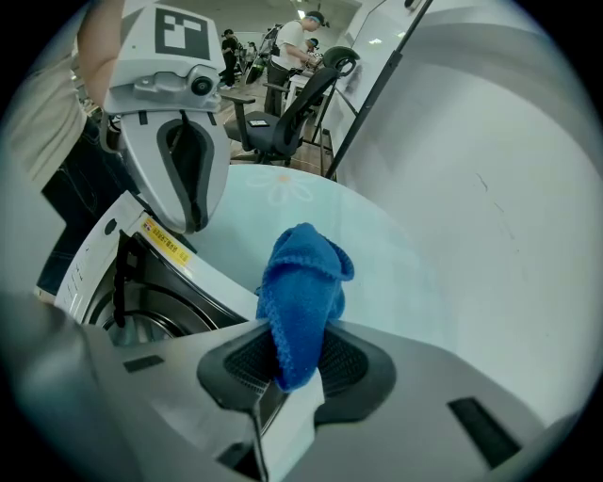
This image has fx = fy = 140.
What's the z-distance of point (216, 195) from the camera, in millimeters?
Point (216, 195) appears at a camera distance of 100 mm.
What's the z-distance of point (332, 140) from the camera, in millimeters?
Point (332, 140) appears at a camera distance of 1743 mm.
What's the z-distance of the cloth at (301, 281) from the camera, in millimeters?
The cloth at (301, 281) appears at a camera distance of 85 mm.
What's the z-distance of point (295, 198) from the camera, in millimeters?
Point (295, 198) appears at a camera distance of 278 mm.
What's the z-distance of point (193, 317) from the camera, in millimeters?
Point (193, 317) appears at a camera distance of 90 mm.
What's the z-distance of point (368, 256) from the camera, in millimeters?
Point (368, 256) appears at a camera distance of 265 mm.
